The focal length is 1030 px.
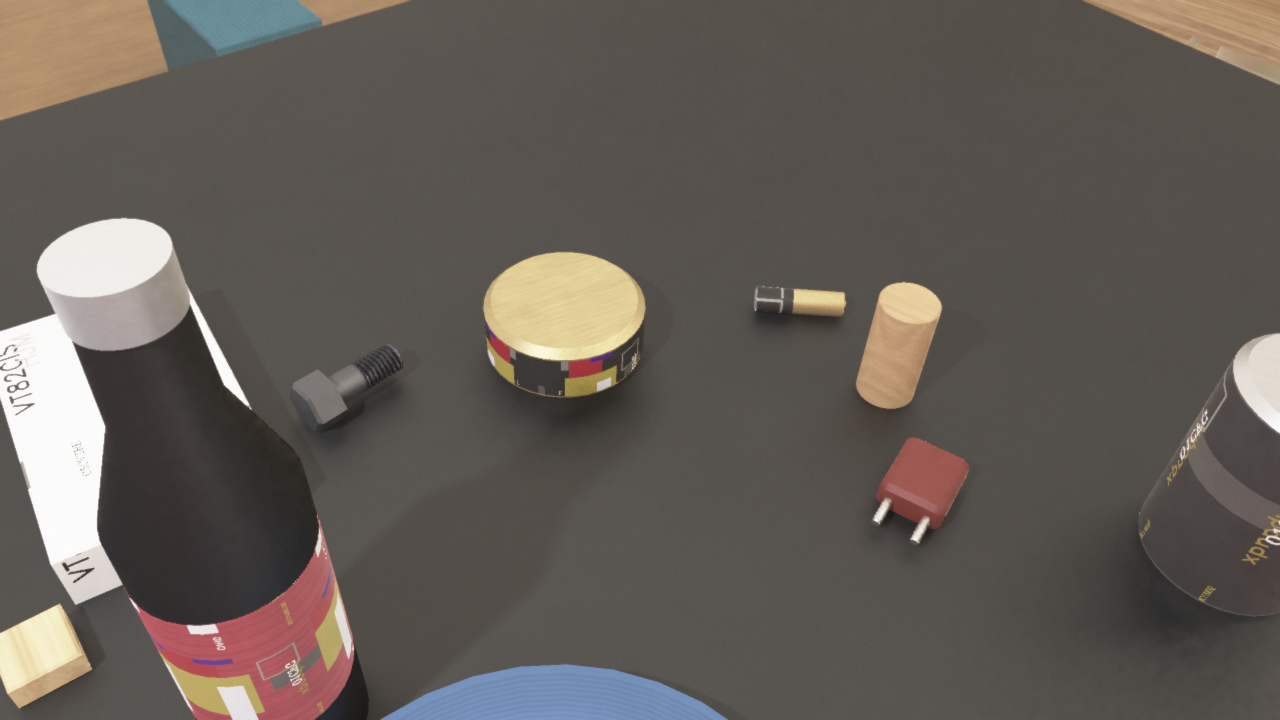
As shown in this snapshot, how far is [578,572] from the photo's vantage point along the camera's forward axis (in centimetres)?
46.2

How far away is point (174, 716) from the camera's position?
1.333ft

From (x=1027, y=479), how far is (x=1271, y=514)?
115 millimetres

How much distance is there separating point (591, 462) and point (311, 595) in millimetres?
196

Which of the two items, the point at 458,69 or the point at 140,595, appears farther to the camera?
the point at 458,69

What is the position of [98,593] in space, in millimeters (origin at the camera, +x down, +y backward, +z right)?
(100, -442, -232)

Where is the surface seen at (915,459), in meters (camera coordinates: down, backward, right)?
(0.048, -0.496, 0.132)

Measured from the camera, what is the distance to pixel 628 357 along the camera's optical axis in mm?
537

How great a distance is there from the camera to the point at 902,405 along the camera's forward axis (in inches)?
21.35

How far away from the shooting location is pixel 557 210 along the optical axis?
0.66m

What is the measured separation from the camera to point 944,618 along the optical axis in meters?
0.45

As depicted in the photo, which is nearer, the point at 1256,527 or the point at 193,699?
the point at 193,699

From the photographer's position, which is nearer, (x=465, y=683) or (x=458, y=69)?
(x=465, y=683)

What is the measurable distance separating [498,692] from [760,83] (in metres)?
0.53

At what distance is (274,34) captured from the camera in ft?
6.01

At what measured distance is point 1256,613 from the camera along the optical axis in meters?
0.45

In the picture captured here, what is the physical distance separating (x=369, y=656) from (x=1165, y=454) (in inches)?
15.77
